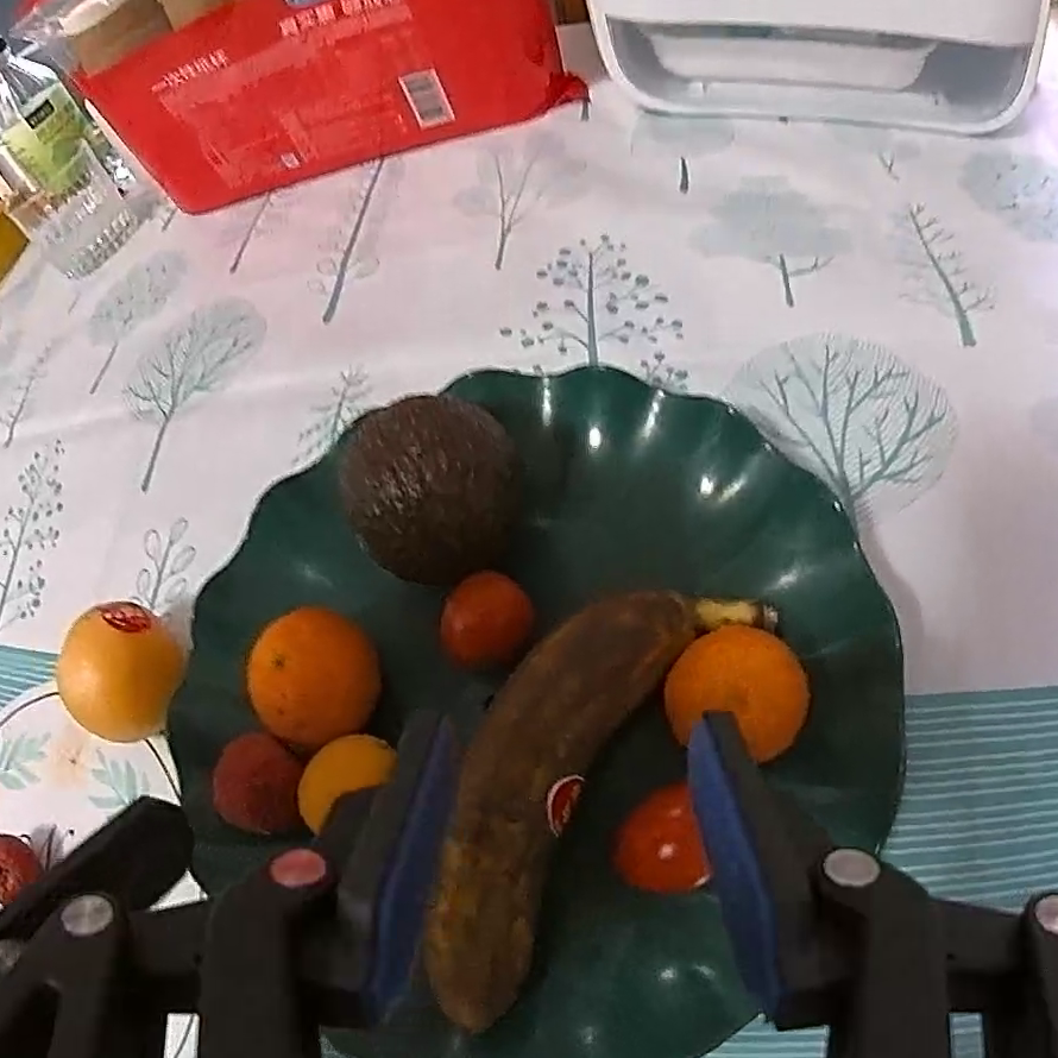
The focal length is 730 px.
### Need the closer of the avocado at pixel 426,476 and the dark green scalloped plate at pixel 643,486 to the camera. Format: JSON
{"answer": "avocado"}

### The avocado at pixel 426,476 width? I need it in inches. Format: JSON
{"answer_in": 2.3}

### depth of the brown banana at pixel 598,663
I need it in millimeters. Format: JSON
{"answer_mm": 197}

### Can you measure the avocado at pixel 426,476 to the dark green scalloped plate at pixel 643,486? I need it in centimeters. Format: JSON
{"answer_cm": 7.6}

